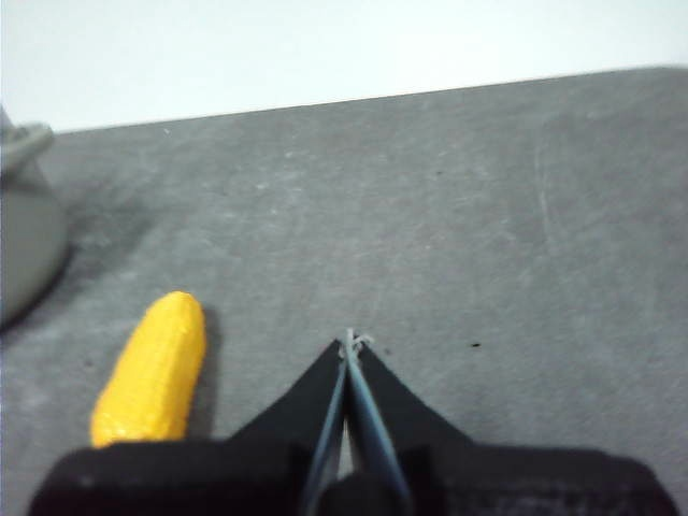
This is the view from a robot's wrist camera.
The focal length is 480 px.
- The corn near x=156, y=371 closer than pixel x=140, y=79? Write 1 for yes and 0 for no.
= 1
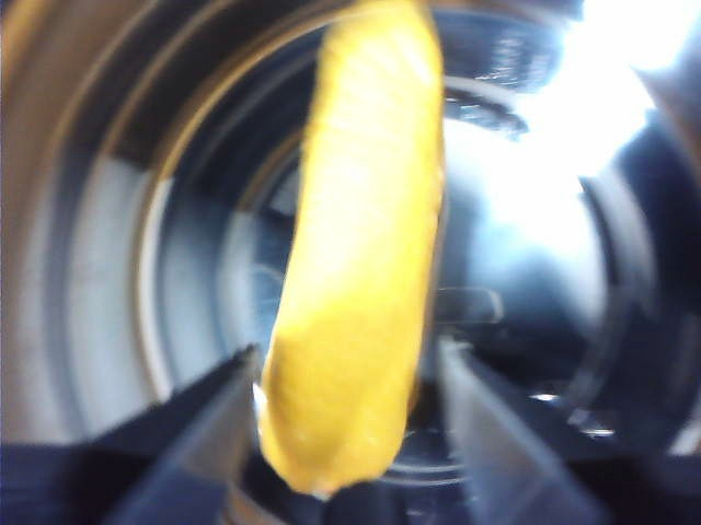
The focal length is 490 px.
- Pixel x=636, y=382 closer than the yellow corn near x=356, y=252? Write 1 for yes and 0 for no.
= 0
